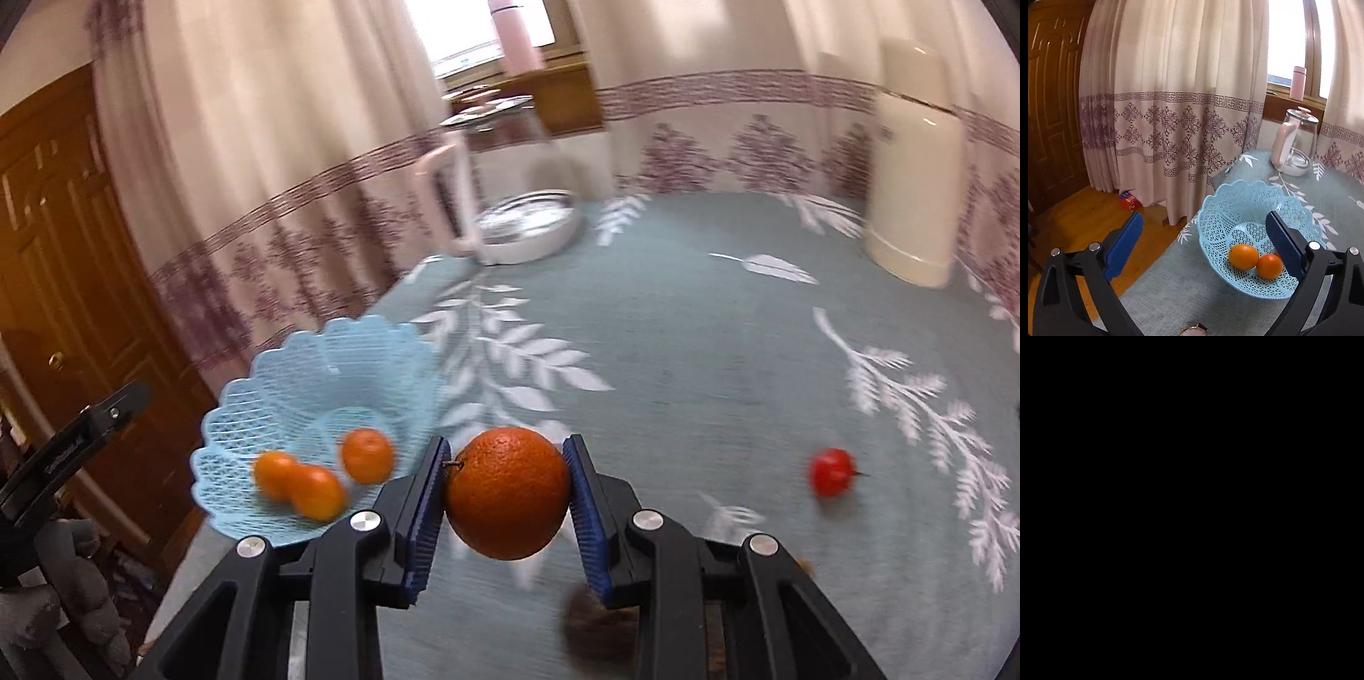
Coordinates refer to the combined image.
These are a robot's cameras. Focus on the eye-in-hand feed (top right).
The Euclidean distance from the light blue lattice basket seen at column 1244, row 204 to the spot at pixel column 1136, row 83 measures 96.2cm.
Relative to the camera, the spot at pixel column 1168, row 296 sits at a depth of 15.6cm.
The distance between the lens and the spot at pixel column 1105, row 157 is 122.0cm.
